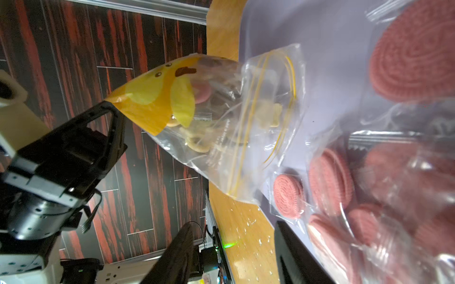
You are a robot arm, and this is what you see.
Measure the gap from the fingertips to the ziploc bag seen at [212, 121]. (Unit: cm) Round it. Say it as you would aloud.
nine centimetres
